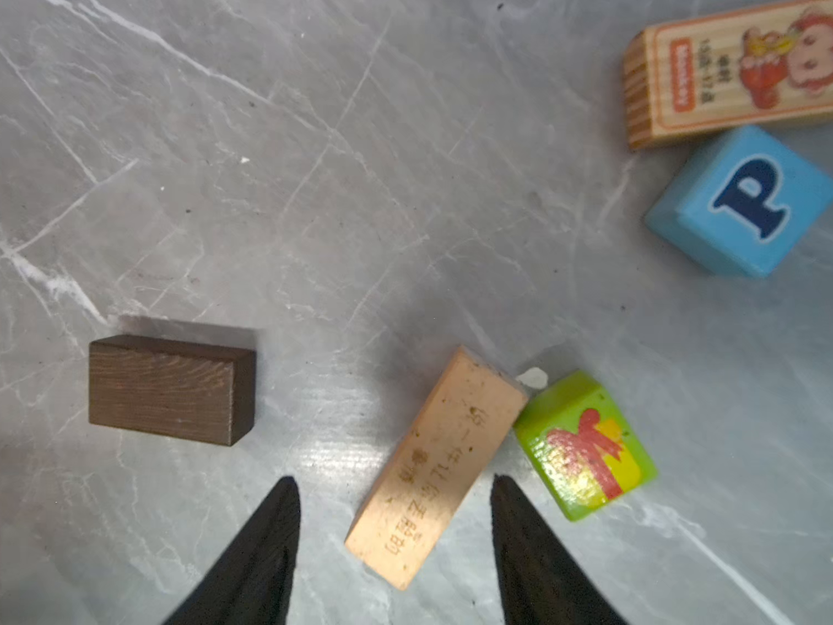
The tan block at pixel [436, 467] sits 30 millimetres from the gripper's fingertips.
